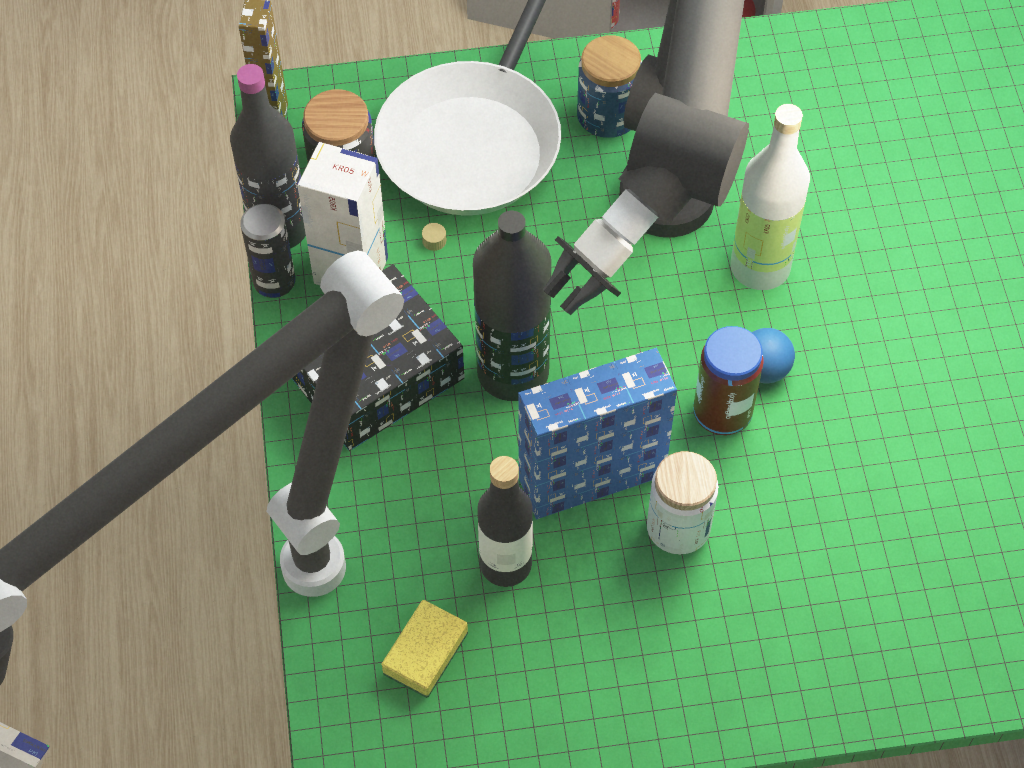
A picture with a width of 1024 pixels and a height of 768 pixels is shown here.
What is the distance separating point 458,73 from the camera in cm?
254.7

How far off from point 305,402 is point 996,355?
0.842 meters

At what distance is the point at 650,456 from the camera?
7.286 feet

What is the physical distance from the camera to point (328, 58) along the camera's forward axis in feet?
12.371

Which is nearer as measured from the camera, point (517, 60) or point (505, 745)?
point (505, 745)

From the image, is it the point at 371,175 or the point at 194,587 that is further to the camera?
the point at 194,587

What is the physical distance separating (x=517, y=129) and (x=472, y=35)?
1.313m

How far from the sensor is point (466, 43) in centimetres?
378.8

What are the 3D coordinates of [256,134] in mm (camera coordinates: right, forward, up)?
(-299, 2263, 292)

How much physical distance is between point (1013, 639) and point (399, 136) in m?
1.001

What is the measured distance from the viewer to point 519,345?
2.223 metres

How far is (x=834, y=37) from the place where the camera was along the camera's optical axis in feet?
8.588

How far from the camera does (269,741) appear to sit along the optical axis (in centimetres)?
306.5

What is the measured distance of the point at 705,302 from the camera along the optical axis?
7.883 feet

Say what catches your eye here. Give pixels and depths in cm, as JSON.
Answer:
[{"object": "box", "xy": [342, 207], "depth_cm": 224.9}, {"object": "sponge", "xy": [425, 648], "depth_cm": 213.9}]

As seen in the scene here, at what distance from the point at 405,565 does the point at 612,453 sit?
0.273m

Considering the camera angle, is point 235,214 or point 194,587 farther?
point 235,214

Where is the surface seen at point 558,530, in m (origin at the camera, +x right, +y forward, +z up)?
(0.054, 2.245, -0.170)
